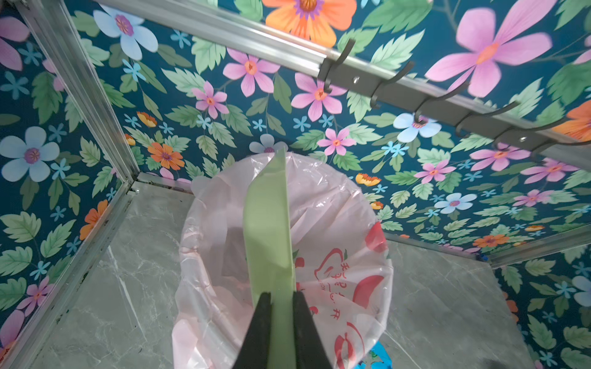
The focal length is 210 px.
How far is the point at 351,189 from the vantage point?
1.061 ft

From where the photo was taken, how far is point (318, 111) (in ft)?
1.25

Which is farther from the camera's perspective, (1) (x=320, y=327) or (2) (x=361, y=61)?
(2) (x=361, y=61)

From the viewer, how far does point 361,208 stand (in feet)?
1.03

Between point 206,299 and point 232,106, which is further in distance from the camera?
point 232,106

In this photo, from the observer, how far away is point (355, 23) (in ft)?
0.90

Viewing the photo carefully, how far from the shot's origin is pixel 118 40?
32.2 centimetres

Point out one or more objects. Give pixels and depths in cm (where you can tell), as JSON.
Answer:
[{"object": "pale green dustpan", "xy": [268, 224], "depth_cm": 10.5}, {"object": "pink-lined mesh bin", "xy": [335, 208]}]

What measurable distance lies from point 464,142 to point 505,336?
565mm

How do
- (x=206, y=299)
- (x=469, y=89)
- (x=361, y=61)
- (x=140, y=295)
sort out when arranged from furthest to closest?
(x=140, y=295) > (x=469, y=89) > (x=361, y=61) > (x=206, y=299)

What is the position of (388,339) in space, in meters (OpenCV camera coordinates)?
(0.252, 0.340, 0.492)

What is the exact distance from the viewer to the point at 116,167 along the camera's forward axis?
517 millimetres

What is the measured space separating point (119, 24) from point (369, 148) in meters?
0.47

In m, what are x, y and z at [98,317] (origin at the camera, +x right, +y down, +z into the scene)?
(-0.345, 0.229, 0.384)

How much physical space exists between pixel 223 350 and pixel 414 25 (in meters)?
0.41

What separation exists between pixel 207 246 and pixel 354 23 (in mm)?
334

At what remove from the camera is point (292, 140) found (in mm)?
441

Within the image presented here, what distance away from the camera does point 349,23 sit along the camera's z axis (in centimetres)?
27.4
